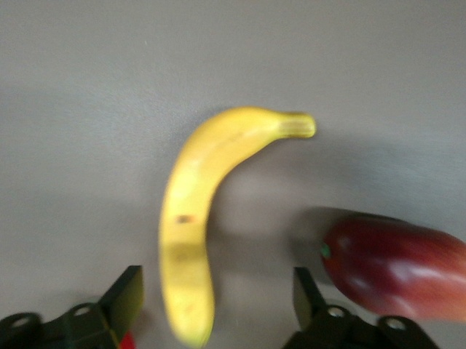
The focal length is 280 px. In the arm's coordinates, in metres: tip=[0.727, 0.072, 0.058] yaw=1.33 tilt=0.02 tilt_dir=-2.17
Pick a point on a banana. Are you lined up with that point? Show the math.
Banana: at (193, 239)
Spot straight below the gripper: (224, 248)
Gap right in the image ≈ -0.018 m
Gap up in the image ≈ 0.018 m
Image right, in the arm's axes = (cos(yaw), sin(yaw)) = (cos(1.33), sin(1.33)) = (0.238, 0.971)
Image up, in the arm's axes = (-sin(yaw), cos(yaw)) = (-0.971, 0.238)
Move = gap right × image right + gap up × image up = -0.018 × (0.238, 0.971) + 0.018 × (-0.971, 0.238) = (-0.022, -0.013) m
New position = tip + move = (0.727, 0.072) + (-0.022, -0.013) = (0.705, 0.059) m
Distance to move = √((-0.022)² + (-0.013)²) = 0.026 m
Lined up (within 0.02 m)? 0.026 ≥ 0.02, so no
